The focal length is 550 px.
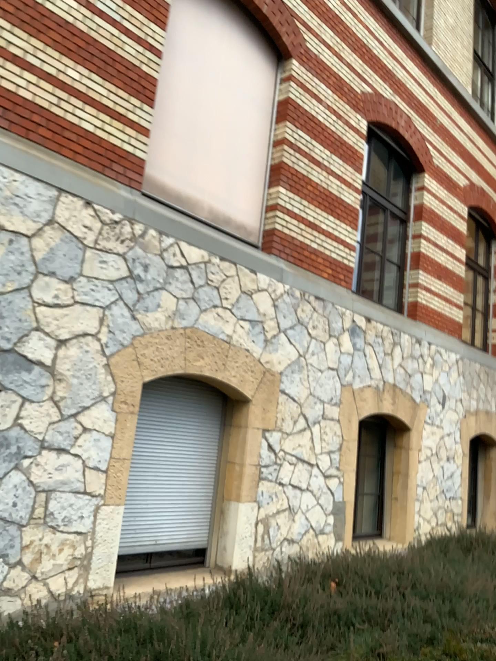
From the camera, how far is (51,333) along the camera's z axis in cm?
395

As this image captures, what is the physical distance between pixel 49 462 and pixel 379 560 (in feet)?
8.94

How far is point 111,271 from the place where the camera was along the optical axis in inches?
173

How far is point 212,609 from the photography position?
308 cm

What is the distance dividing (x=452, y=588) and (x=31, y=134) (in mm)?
4501

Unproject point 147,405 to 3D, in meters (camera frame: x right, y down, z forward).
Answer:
(-0.88, 0.72, 4.86)

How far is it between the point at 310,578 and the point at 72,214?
10.3 ft

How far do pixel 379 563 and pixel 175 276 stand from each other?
291 cm

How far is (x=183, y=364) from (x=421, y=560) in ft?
8.43

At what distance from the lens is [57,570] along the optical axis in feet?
12.7

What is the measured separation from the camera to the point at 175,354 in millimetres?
4777

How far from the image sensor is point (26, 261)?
389 cm

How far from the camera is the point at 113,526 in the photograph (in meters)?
4.31

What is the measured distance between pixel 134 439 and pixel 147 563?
45.1 inches

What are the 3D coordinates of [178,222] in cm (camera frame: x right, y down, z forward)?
(-62, -91, 495)

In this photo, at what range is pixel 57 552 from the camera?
3902mm

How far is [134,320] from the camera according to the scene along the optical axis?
179 inches

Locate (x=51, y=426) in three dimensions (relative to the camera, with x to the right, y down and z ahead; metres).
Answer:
(-1.39, 0.73, 3.93)
